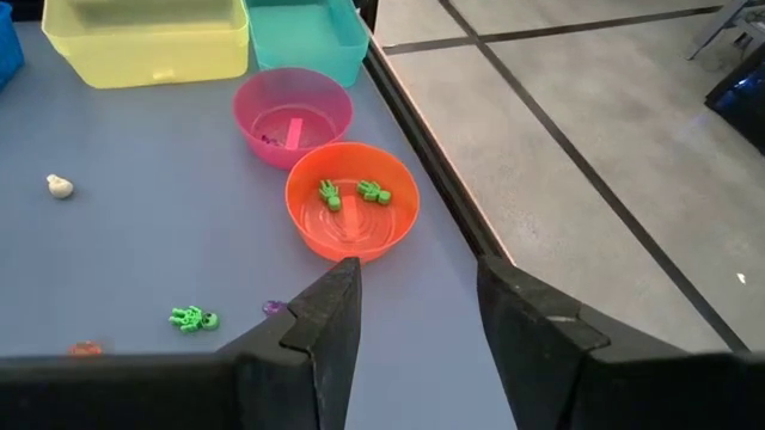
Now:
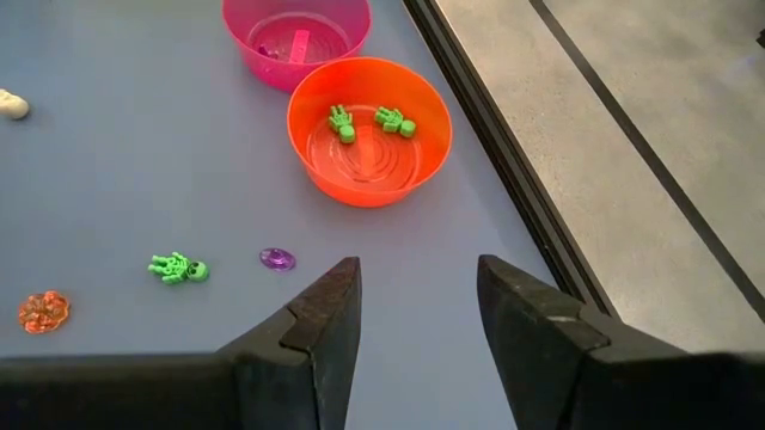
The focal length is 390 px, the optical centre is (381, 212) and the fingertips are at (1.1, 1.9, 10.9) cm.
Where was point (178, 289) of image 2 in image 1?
[194, 336]
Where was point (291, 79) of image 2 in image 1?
[287, 160]
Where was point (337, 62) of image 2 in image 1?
[326, 147]
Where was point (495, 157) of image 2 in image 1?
[457, 216]
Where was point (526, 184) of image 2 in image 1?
[482, 237]
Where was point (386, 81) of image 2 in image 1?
[366, 160]
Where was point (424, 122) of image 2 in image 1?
[398, 191]
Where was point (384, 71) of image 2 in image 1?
[364, 152]
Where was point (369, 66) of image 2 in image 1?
[352, 149]
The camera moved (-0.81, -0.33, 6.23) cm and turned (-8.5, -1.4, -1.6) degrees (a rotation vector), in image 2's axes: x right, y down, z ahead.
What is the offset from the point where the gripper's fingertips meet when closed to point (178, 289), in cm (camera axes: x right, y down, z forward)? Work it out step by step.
Match in image 1: (194, 336)
Lens distortion: small
Corrected for the turn = (194, 336) rotated by (8.5, 1.4, 1.6) degrees = (209, 269)
Disparity in x = 209 - 178 = 31 px
Pixels from centre = 209 - 381 = -172 px
Depth = (focal length * move right - pixels from centre * move ahead) / disparity = (390 * (-0.81) - (-172) * 6.23) / 31 = (-315.9 - (-1071.56)) / 31 = 755.66 / 31 = 24.4 cm
Right of the camera ~ -12.9 cm
Down from the camera ~ 4.9 cm
Offset = (right, down, depth) - fingertips = (-12.9, 4.9, 24.4) - (1.1, 1.9, 10.9) = (-14.0, 3.0, 13.5) cm
Would closing now pinch that exact spot? no
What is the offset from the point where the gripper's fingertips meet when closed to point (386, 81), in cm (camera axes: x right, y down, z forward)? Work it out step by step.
Match in image 1: (366, 160)
Lens distortion: small
Corrected for the turn = (366, 160) rotated by (8.5, 1.4, 1.6) degrees = (378, 99)
Disparity in y = 99 - 81 = 18 px
Pixels from centre = 99 - 212 = -113 px
Depth = (focal length * move down - pixels from centre * move ahead) / disparity = (390 * (-0.33) - (-113) * 6.23) / 18 = (-128.7 - (-703.99)) / 18 = 575.29 / 18 = 32.0 cm
Right of the camera = (x - centre x) * depth / focal length = (386 - 381) * 32.0 / 390 = 0.4 cm
Down from the camera = (y - centre y) * depth / focal length = (81 - 212) * 32.0 / 390 = -10.7 cm
Offset = (right, down, depth) - fingertips = (0.4, -10.7, 32.0) - (1.1, 1.9, 10.9) = (-0.7, -12.6, 21.1) cm
Would closing now pinch that exact spot? no
